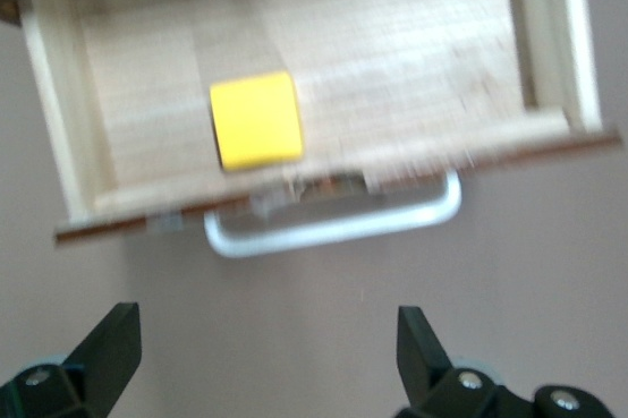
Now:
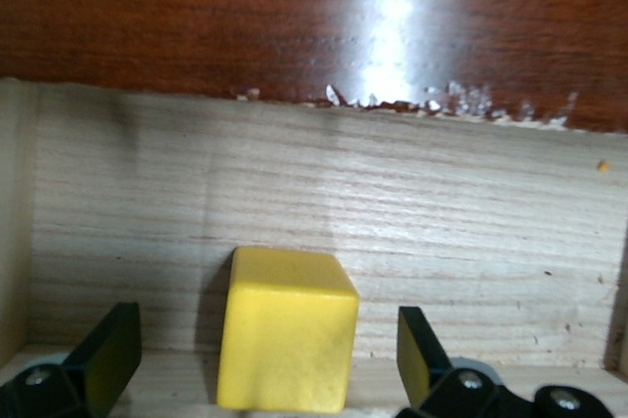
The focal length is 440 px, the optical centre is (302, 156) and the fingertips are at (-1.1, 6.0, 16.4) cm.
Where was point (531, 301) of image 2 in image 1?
[450, 80]
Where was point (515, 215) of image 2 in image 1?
[415, 16]
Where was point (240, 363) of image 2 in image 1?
[228, 137]
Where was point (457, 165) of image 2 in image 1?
out of view
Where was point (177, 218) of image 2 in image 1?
[184, 83]
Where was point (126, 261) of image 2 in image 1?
[161, 120]
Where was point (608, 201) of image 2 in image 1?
out of view
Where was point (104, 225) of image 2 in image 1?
[142, 101]
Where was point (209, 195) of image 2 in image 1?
[199, 63]
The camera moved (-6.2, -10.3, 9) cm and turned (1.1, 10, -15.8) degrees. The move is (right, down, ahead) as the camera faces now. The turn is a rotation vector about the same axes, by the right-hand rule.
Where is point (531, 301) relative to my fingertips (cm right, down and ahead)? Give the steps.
Match in image 1: (450, 80)
Lens distortion: small
With the camera's turn undone = (450, 80) rotated by (-1.1, -10, 15.8) degrees = (382, 123)
Parallax in y = 123 - 301 = -178 px
Pixels from centre = 123 - 156 = -33 px
Depth = (focal length * move down - pixels from centre * move ahead) / parallax = (440 * (-10.3) - (-33) * 9) / (-178) = (-4532 - (-297)) / (-178) = -4235 / (-178) = 23.8 cm
Right of the camera = (x - centre x) * depth / focal length = (531 - 302) * 23.8 / 440 = 12.4 cm
Down from the camera = (y - centre y) * depth / focal length = (301 - 156) * 23.8 / 440 = 7.8 cm
Offset = (right, down, depth) - fingertips = (12.4, 7.8, 23.8) - (-1.1, 6.0, 16.4) = (13.5, 1.8, 7.4) cm
Between the fingers? no
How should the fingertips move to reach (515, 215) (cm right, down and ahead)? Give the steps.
Match in image 1: (415, 16)
Lens distortion: small
With the camera's turn undone = (415, 16) rotated by (-1.1, -10, 15.8) degrees = (367, 54)
Parallax in y = 54 - 215 = -161 px
Pixels from centre = 54 - 156 = -102 px
Depth = (focal length * move down - pixels from centre * move ahead) / parallax = (440 * (-10.3) - (-102) * 9) / (-161) = (-4532 - (-918)) / (-161) = -3614 / (-161) = 22.4 cm
Right of the camera = (x - centre x) * depth / focal length = (515 - 302) * 22.4 / 440 = 10.8 cm
Down from the camera = (y - centre y) * depth / focal length = (215 - 156) * 22.4 / 440 = 3.0 cm
Offset = (right, down, depth) - fingertips = (10.8, 3.0, 22.4) - (-1.1, 6.0, 16.4) = (11.9, -3.0, 6.0) cm
Between the fingers? no
